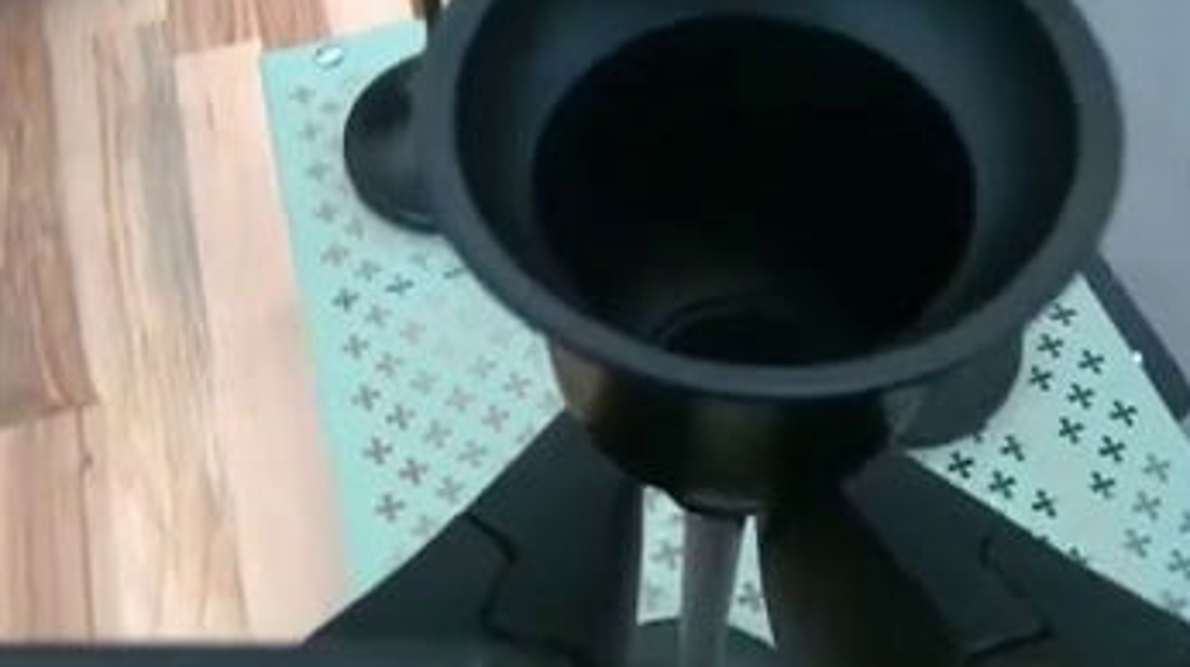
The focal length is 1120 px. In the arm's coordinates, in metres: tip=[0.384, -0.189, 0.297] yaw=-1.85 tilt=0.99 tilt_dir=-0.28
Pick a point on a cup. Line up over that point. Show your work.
Cup: at (761, 159)
Where the gripper would land: (700, 422)
Offset right in the image ≈ 0.004 m
Offset up in the image ≈ 0.009 m
Image right, in the arm's axes = (cos(yaw), sin(yaw)) = (cos(-1.85), sin(-1.85)) = (-0.276, -0.961)
Image up, in the arm's axes = (-sin(yaw), cos(yaw)) = (0.961, -0.276)
Move = offset right * image right + offset up * image up = 0.004 * (-0.276, -0.961) + 0.009 * (0.961, -0.276) = (0.008, -0.006) m
Goal = tip + move = (0.384, -0.189) + (0.008, -0.006) = (0.392, -0.195) m
Distance to move = sqrt(0.008^2 + (-0.006)^2) = 0.010 m
Already lined up (within 0.02 m)? 0.010 < 0.02, so yes
